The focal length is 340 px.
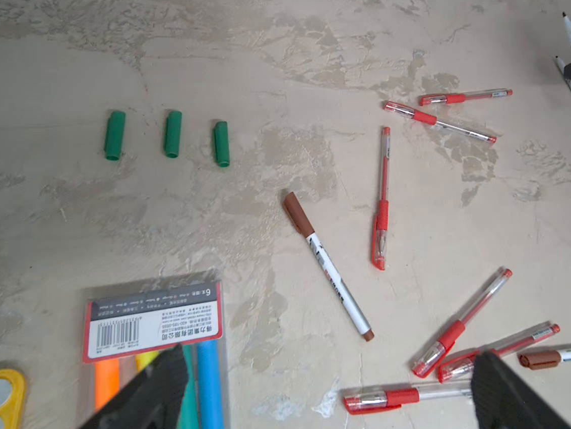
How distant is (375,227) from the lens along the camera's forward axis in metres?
0.332

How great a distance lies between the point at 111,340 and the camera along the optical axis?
0.868 feet

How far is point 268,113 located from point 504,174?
0.286 metres

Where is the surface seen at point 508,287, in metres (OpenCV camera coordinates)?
(0.233, 0.071, 0.333)

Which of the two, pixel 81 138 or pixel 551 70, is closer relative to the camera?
pixel 81 138

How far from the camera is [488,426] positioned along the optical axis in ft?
0.281

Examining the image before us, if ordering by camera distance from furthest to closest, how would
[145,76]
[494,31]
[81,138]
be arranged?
[494,31] → [145,76] → [81,138]

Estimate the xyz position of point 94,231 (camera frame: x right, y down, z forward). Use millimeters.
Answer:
(-152, 11, 301)

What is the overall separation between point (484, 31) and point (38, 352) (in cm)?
60.2

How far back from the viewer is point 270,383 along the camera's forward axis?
284 millimetres

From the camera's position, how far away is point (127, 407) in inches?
3.22

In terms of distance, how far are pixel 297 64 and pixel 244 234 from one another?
195mm

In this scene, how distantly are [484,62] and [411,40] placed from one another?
4.37 inches

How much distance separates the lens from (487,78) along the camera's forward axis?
415 millimetres

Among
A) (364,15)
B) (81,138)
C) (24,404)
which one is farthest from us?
(364,15)

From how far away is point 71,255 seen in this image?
0.294 metres

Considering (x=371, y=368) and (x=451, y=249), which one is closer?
(x=371, y=368)

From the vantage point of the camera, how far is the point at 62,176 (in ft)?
1.020

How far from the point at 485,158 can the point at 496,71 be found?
0.142 metres

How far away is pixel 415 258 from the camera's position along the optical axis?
32.8 centimetres

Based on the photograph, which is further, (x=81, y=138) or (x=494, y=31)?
(x=494, y=31)

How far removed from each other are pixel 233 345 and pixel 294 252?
86mm

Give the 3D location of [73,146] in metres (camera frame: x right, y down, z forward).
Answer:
(-0.182, -0.058, 0.320)
